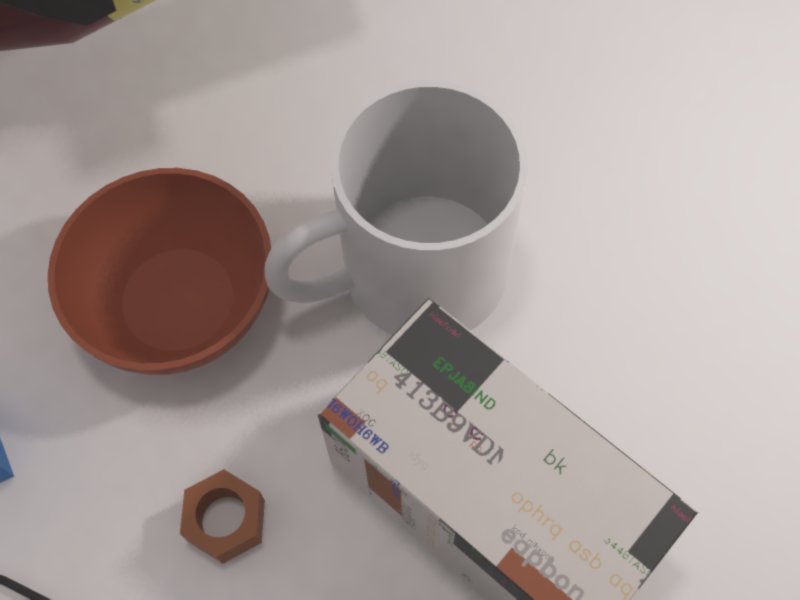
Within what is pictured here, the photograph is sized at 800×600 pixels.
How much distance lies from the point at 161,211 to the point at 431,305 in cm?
15.5

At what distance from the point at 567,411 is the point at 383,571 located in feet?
0.370

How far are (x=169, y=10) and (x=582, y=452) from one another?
0.337 metres

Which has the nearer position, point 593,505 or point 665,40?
point 593,505

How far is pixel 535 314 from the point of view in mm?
496

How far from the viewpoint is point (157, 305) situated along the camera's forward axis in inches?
19.53

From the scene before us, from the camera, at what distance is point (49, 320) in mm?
498

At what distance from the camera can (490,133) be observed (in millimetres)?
445

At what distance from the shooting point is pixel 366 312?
0.490 metres

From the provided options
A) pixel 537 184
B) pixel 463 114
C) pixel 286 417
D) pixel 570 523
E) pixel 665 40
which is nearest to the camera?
pixel 570 523

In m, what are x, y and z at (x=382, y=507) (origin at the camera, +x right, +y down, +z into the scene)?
(-0.008, 0.089, 0.455)

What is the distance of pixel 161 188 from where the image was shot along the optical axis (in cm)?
49.0

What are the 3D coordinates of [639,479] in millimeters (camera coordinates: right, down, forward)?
(88, 66, 389)

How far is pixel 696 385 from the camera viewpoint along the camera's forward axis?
48.1 cm

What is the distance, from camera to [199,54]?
1.834 feet

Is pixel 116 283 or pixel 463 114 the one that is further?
pixel 116 283

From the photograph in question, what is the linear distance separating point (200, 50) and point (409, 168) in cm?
14.8
